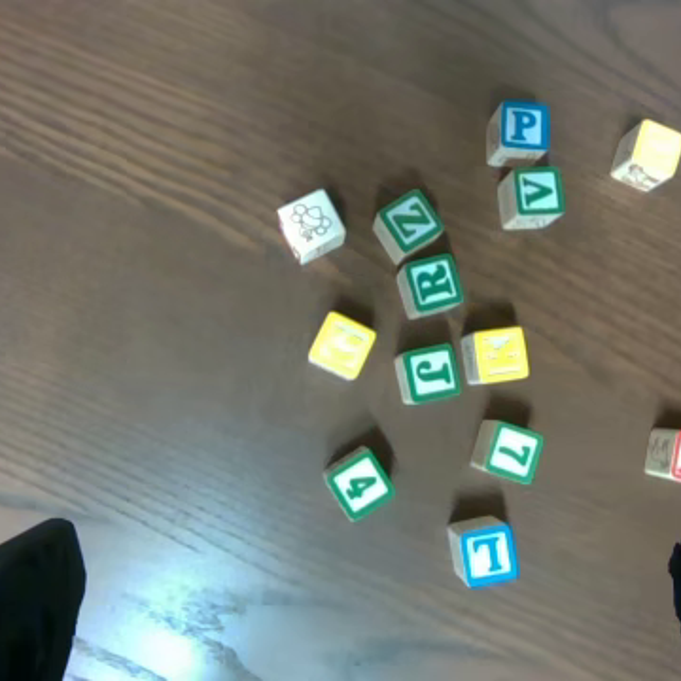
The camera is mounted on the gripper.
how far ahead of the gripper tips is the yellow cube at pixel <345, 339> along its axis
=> about 244 millimetres
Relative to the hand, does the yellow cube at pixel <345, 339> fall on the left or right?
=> left
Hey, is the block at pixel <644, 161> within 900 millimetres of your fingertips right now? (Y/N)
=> Y
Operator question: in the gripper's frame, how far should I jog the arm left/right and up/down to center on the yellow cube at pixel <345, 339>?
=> left: 16 millimetres / down: 82 millimetres
